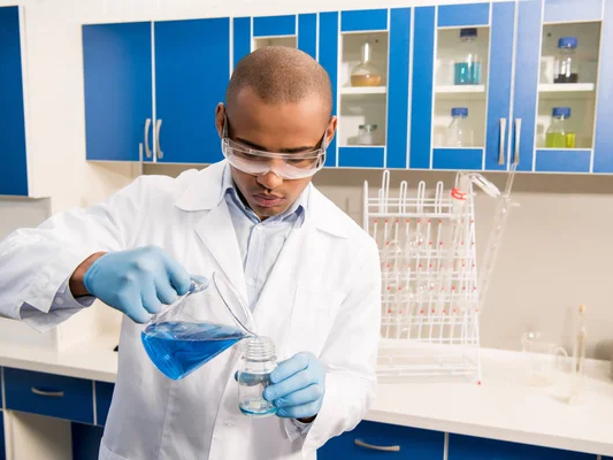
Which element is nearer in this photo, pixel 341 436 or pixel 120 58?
pixel 341 436

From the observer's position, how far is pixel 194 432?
4.28 feet

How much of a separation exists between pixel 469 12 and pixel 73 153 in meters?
1.71

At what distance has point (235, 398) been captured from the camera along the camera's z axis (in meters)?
1.26

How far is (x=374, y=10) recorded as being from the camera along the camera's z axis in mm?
2128

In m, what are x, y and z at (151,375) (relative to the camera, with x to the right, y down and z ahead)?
(-0.36, 0.34, 1.32)

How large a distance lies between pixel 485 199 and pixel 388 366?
0.84 metres

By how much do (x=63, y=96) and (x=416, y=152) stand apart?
4.88 ft

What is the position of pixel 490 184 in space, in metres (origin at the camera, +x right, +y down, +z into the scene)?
(0.71, -0.17, 2.16)

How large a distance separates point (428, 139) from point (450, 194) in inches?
15.8

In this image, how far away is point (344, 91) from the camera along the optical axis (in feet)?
7.31

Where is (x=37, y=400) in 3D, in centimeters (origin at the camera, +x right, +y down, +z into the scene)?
(-110, 70, 230)

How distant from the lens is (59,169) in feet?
7.79

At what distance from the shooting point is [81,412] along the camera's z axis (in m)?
2.25

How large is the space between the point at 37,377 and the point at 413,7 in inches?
81.4

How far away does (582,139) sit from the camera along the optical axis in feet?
6.59

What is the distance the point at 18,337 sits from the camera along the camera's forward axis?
2.43 metres

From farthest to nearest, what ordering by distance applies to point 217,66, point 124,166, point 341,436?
1. point 124,166
2. point 217,66
3. point 341,436

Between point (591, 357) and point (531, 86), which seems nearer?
point (531, 86)

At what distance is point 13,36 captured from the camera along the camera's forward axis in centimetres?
217

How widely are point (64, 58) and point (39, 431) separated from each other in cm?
165

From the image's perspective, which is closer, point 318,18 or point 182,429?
point 182,429

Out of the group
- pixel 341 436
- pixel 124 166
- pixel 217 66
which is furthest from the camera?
pixel 124 166
